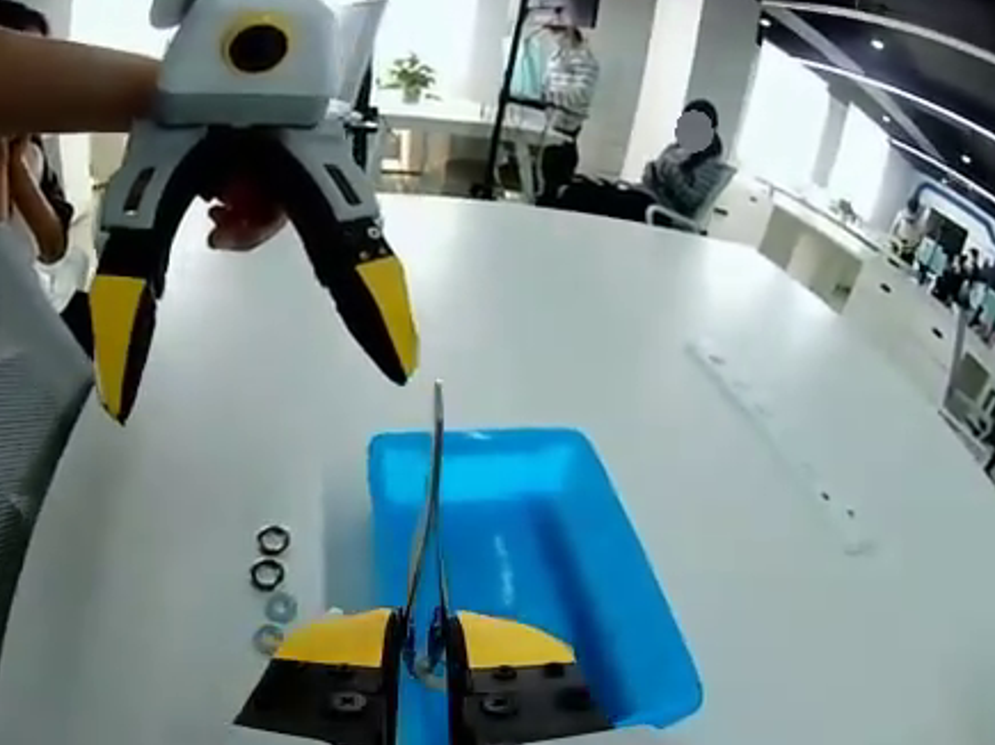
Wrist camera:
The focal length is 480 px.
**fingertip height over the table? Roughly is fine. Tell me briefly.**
The fingertips are 96 millimetres off the table.

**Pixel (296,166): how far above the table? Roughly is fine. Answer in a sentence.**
Relative to the table, the height of pixel (296,166) is 176 millimetres.

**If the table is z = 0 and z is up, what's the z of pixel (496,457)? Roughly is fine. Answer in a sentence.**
Relative to the table, the height of pixel (496,457) is 37 millimetres.

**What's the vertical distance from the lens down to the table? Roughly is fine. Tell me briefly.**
The lens's height over the table is 222 millimetres.

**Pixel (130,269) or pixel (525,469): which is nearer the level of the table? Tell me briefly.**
Of pixel (130,269) and pixel (525,469), pixel (525,469) is lower.

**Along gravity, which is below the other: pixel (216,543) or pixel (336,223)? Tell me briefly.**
Of pixel (216,543) and pixel (336,223), pixel (216,543) is lower.

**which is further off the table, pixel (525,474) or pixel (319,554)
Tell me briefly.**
Of pixel (525,474) and pixel (319,554), pixel (525,474) is higher.

